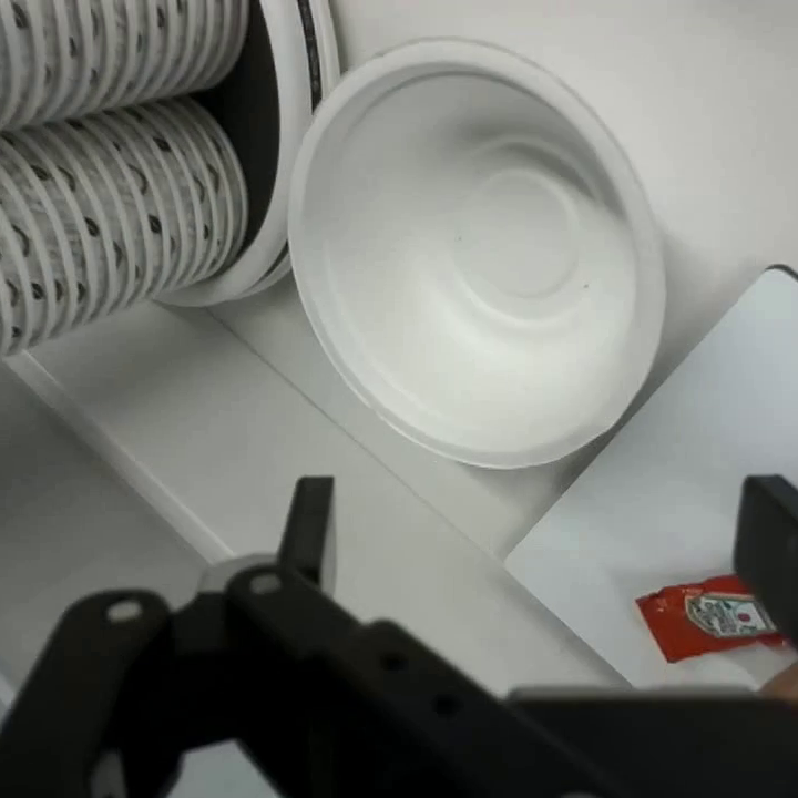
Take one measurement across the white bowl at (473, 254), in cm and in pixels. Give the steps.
Physical size ≈ 16.2 cm
Edge pixels: (388, 52), (564, 455)
Size in the image = sqrt((564 - 388)^2 + (455 - 52)^2) = 440 px
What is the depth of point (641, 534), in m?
0.35
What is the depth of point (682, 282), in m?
0.29
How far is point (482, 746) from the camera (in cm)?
7.7
